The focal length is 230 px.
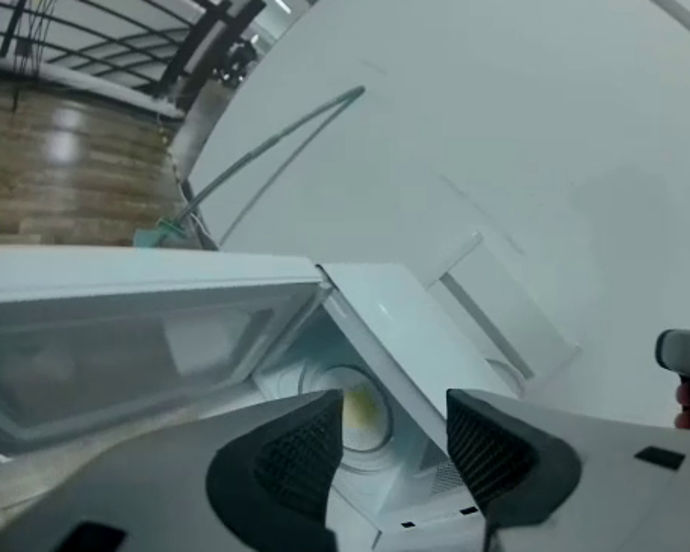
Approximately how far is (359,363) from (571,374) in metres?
0.48

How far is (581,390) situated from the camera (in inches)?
12.25

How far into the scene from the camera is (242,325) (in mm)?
215

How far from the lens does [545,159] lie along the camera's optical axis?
0.35m

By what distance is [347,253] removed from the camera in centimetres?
63.1

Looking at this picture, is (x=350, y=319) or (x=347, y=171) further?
(x=347, y=171)

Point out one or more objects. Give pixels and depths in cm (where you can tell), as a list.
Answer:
- door (106, 334)
- microwave (409, 334): 25.8 cm

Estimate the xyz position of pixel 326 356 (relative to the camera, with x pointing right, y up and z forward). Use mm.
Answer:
(-37, -145, 408)

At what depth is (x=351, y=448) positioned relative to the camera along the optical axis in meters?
0.33

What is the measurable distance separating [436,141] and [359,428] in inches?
25.58

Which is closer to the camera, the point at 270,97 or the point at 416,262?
the point at 416,262

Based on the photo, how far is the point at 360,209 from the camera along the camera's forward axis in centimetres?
60.5

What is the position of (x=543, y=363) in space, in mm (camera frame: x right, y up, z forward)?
(410, -190, 347)

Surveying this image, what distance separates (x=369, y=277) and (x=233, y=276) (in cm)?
18.1

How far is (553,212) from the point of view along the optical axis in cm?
35.5

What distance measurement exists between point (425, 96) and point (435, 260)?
453mm

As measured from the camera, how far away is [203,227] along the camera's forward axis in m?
1.03

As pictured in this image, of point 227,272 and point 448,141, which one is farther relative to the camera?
point 448,141
